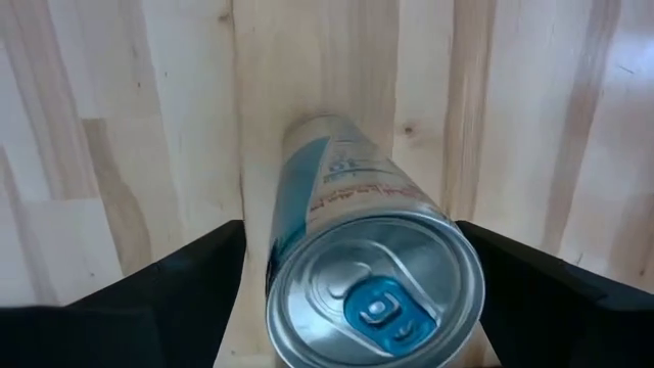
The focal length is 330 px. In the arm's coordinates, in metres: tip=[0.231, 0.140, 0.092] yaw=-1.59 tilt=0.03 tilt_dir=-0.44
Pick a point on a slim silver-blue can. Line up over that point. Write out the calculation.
Slim silver-blue can: at (369, 276)
Spot straight below the gripper: (357, 237)
Gap right in the picture ≈ -0.001 m
Gap up in the picture ≈ 0.008 m (as if seen from straight overhead; perspective puts the point's pixel below the landing spot)
Picture right, in the arm's axes = (cos(yaw), sin(yaw)) = (cos(-1.59), sin(-1.59)) = (-0.019, -1.000)
Picture up, in the arm's axes = (-sin(yaw), cos(yaw)) = (1.000, -0.019)
Move = gap right × picture right + gap up × picture up = -0.001 × (-0.019, -1.000) + 0.008 × (1.000, -0.019) = (0.008, 0.001) m
New position = tip + move = (0.231, 0.140) + (0.008, 0.001) = (0.239, 0.141) m
Length of the move = √(0.008² + 0.001²) = 0.008 m
Lined up already (within 0.02 m)? 0.008 < 0.02, so yes
